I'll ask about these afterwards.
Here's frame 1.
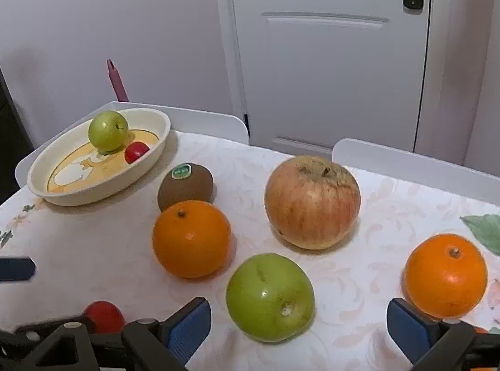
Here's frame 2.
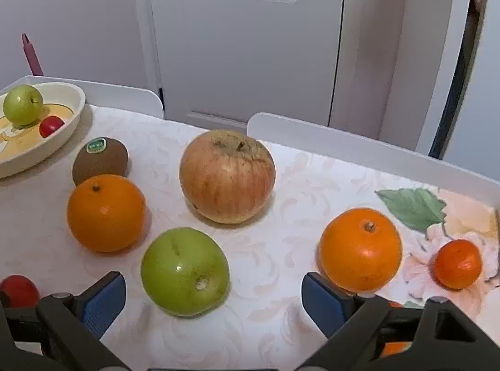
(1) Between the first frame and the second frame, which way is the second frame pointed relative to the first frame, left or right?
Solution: right
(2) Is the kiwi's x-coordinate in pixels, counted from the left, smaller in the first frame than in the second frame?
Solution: no
